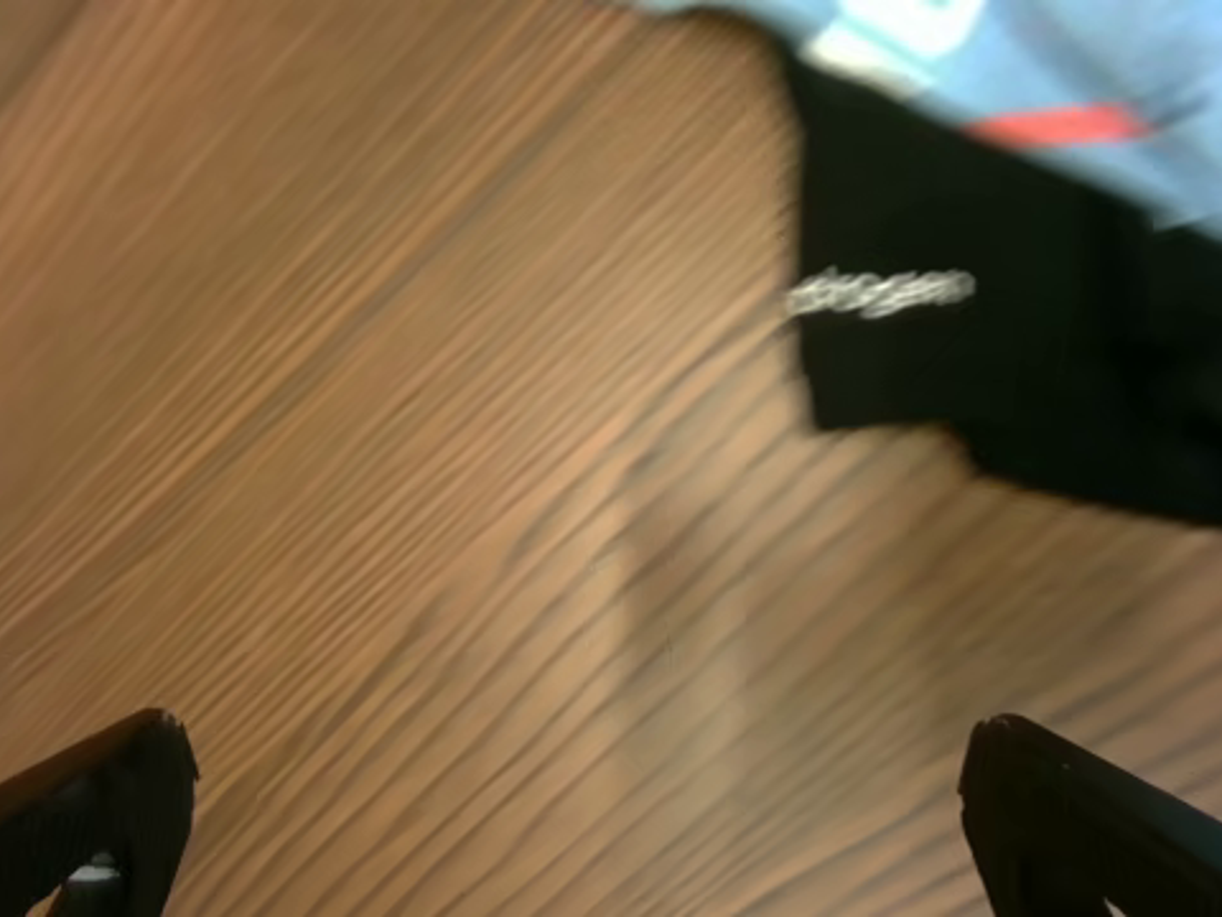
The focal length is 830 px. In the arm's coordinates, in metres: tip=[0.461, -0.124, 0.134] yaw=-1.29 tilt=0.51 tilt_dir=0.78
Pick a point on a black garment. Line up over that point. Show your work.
Black garment: pixel (1129, 368)
Where the gripper would land: (710, 588)
Offset right in the picture ≈ 0.099 m
Offset up in the picture ≈ 0.058 m
Picture right, in the arm's axes = (cos(yaw), sin(yaw)) = (cos(-1.29), sin(-1.29)) = (0.277, -0.961)
Picture up, in the arm's axes = (-sin(yaw), cos(yaw)) = (0.961, 0.277)
Move = offset right × picture right + offset up × picture up = 0.099 × (0.277, -0.961) + 0.058 × (0.961, 0.277) = (0.083, -0.079) m
Target = tip + move = (0.461, -0.124) + (0.083, -0.079) = (0.544, -0.203) m
Length of the move = √(0.083² + (-0.079)²) = 0.115 m
Lined up already (within 0.02 m)? 0.115 ≥ 0.02, so no
